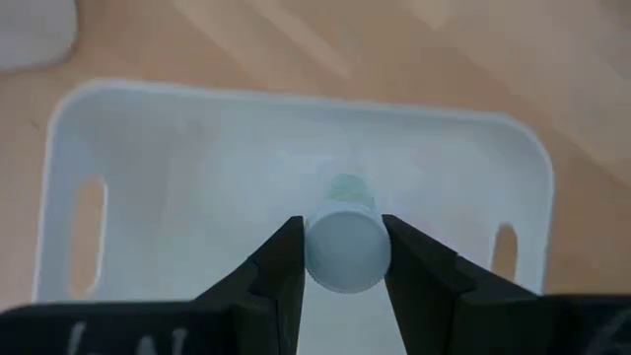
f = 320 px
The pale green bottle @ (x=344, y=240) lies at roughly 0.09 metres from the camera.
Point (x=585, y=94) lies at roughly 0.18 metres from the camera.
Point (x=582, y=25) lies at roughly 0.18 metres from the camera.
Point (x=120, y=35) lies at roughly 0.21 metres from the camera.
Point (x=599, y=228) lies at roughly 0.18 metres from the camera.
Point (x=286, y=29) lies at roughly 0.20 metres from the camera.
